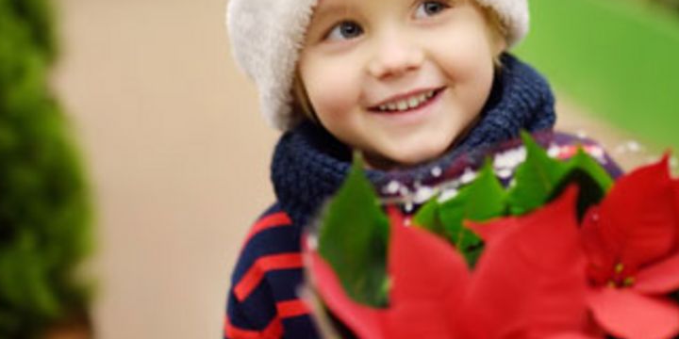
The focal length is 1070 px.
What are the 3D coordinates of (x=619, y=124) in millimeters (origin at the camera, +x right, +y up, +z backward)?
(862, 138, -3255)

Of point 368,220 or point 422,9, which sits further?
point 422,9

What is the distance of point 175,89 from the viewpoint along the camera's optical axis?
3.96 meters

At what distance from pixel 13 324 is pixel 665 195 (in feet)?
4.97

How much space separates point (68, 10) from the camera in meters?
5.14

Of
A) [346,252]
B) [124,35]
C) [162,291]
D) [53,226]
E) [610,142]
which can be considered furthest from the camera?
[124,35]

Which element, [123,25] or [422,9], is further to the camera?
[123,25]

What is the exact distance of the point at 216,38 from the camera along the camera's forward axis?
4467 mm

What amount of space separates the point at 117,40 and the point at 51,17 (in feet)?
5.78

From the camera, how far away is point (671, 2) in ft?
10.1

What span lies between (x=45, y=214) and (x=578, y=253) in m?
1.50

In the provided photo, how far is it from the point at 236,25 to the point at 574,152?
0.99 feet

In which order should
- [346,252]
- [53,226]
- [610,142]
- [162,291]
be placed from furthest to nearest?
[162,291] → [53,226] → [610,142] → [346,252]

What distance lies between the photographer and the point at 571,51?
343cm

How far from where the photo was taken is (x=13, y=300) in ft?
6.05

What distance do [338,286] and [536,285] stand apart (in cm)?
10

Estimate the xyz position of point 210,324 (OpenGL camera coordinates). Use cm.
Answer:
(-29, -35, -247)

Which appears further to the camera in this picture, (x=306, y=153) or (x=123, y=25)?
(x=123, y=25)

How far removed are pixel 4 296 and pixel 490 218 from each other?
1.39m

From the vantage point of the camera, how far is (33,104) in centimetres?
190

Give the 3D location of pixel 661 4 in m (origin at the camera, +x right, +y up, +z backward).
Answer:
(0.95, 0.49, -3.12)

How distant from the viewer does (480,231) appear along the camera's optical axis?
1.94ft

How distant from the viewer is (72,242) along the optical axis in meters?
1.97
